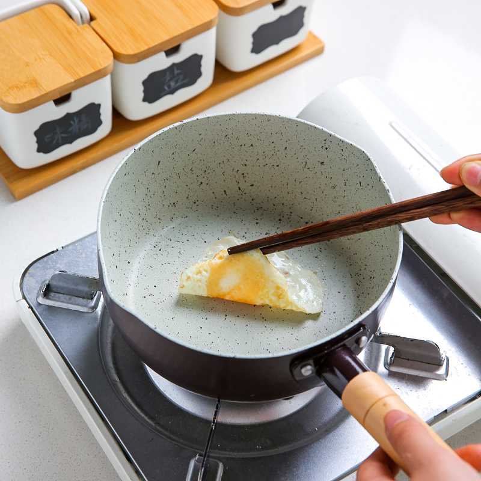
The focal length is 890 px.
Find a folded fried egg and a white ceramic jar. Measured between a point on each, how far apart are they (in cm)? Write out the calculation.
Folded fried egg: pixel (253, 279), depth ≈ 53.2 cm
White ceramic jar: pixel (163, 77), depth ≈ 66.1 cm
Difference across the image ≈ 15.7 cm
Depth difference = 66.1 − 53.2 = 12.9 cm
Straight-line distance = √(difference across the image² + depth difference²) = √(15.7² + 12.9²) = 20.3 cm
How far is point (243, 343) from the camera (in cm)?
52.7
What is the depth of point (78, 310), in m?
0.552
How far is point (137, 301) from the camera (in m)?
0.548
